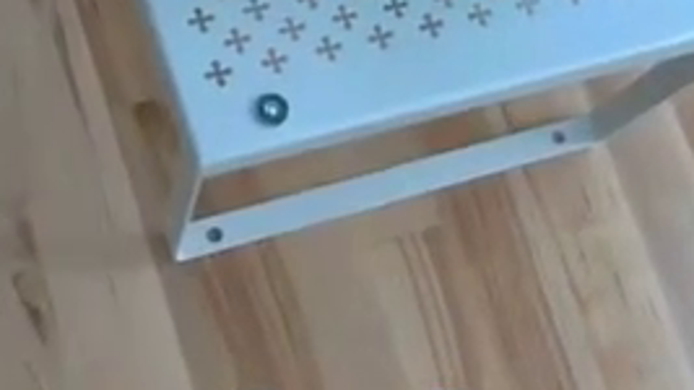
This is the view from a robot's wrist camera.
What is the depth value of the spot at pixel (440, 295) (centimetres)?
37.8 centimetres
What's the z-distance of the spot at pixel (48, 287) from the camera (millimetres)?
336 millimetres
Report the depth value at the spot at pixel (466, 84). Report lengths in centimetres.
24.9 centimetres
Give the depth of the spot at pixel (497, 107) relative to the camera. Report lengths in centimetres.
41.5 centimetres
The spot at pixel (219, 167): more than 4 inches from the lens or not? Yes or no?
yes
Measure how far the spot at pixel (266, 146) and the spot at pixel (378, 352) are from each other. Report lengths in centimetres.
16.2 centimetres
